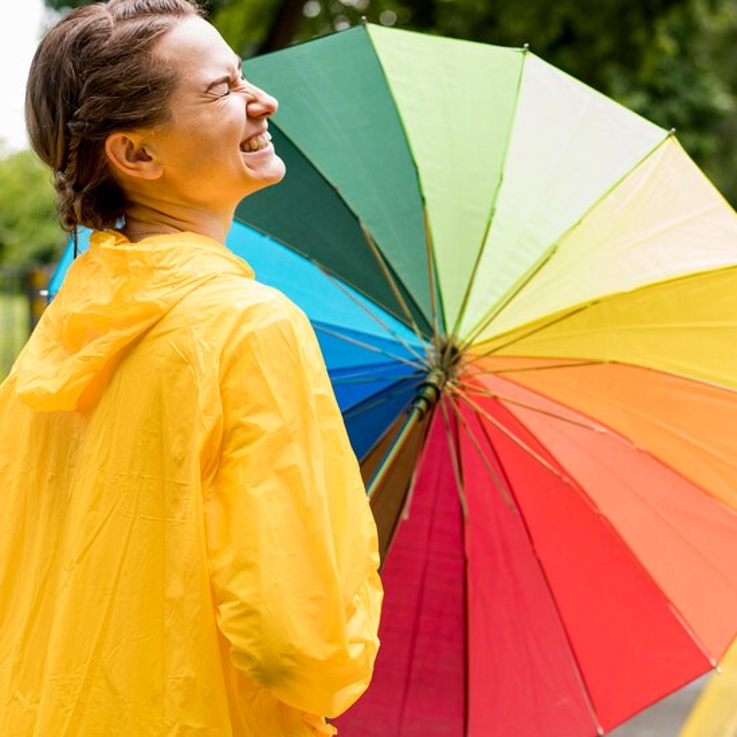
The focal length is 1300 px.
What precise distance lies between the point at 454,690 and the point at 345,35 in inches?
60.1

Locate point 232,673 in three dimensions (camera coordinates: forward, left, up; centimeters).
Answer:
(171, 18, -40)

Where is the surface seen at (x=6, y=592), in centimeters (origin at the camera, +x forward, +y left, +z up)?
(187, 52, -32)

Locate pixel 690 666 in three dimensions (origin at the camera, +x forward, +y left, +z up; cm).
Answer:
(296, -73, -68)

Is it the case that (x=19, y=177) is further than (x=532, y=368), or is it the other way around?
(x=19, y=177)

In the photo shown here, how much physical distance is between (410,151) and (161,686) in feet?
4.92

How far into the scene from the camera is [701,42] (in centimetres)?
2851

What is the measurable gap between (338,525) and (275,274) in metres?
1.17

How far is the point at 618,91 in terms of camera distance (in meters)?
22.5

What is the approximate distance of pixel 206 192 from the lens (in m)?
1.84

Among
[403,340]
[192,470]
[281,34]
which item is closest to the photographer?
[192,470]

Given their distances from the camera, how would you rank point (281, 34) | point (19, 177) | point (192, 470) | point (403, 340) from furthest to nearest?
1. point (19, 177)
2. point (281, 34)
3. point (403, 340)
4. point (192, 470)

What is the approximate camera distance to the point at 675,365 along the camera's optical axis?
2.89 metres

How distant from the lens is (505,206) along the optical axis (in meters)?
2.82

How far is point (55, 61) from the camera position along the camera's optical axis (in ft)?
5.96

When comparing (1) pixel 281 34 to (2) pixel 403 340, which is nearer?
(2) pixel 403 340

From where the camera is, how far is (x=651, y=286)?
2848 millimetres

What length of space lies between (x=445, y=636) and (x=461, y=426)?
516 mm

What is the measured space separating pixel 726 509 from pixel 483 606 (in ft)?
1.93

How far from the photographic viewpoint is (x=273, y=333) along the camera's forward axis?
1.65 m

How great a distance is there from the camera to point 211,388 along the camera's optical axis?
1.64 metres

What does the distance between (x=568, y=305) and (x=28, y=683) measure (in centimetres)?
144

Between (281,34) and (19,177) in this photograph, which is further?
(19,177)
